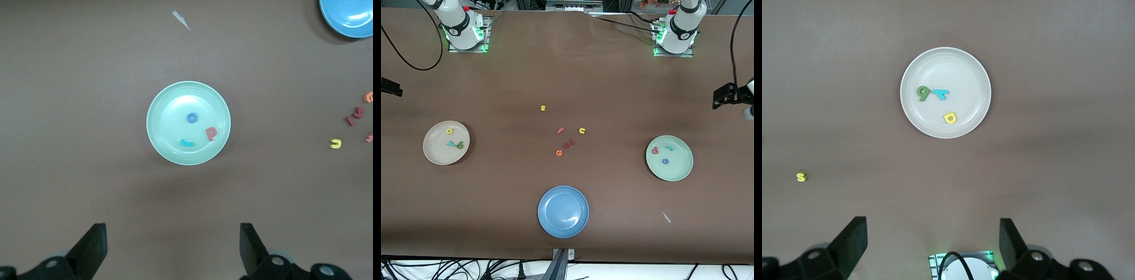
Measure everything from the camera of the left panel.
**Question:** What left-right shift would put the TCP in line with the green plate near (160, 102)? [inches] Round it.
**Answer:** Left: 2 in

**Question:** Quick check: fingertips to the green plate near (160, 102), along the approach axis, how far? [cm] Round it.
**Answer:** 38 cm

